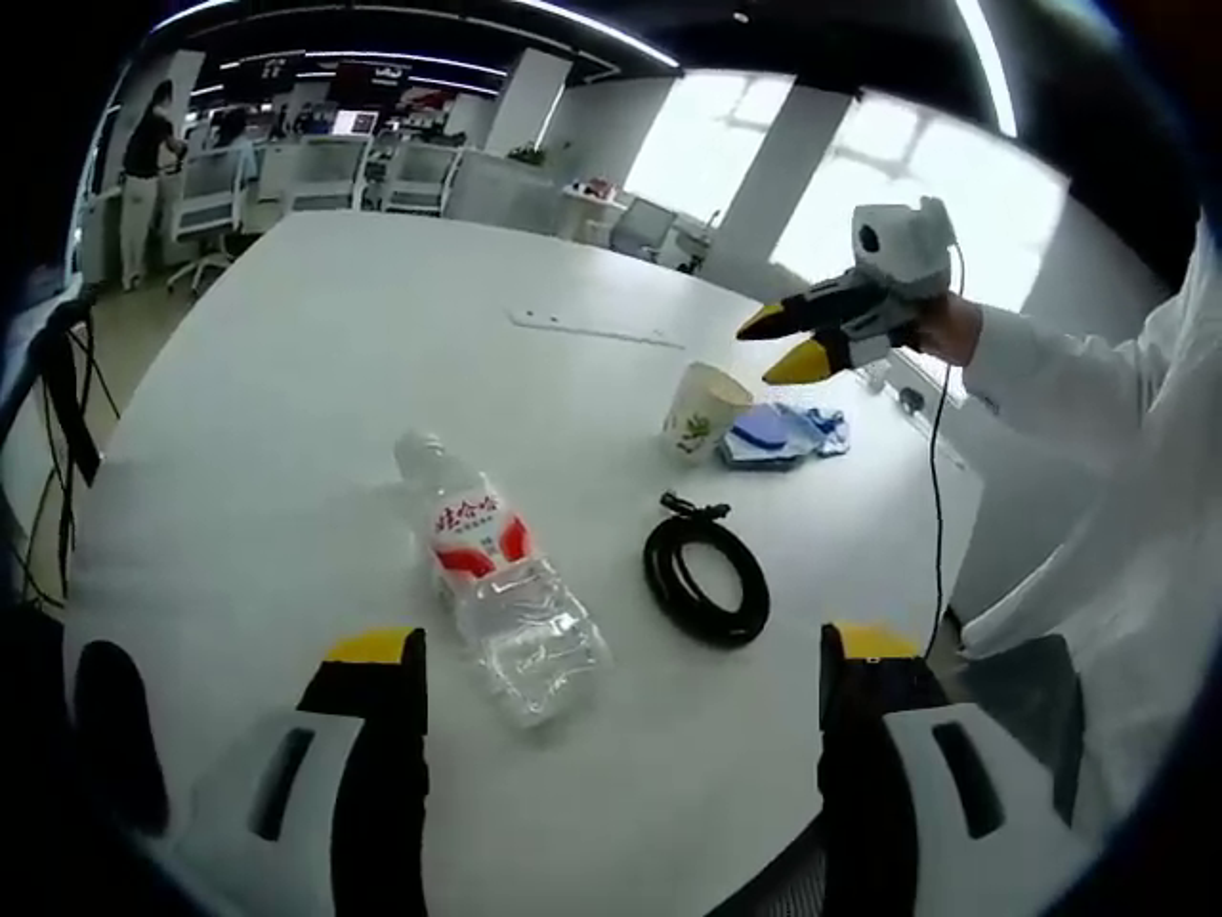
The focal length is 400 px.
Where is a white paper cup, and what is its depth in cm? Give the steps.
Pixel: (711, 400)
Edge pixels: (677, 396), (725, 434)
Size in pixels = sqrt((725 - 677)**2 + (434 - 396)**2) = 61 px
Physical size ~ 5.6 cm
Depth = focal length * physical size / size in pixels = 400 * 5.6 / 61 = 36.7 cm
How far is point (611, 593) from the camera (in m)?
0.24
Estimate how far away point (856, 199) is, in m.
2.04
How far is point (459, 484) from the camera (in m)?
0.20
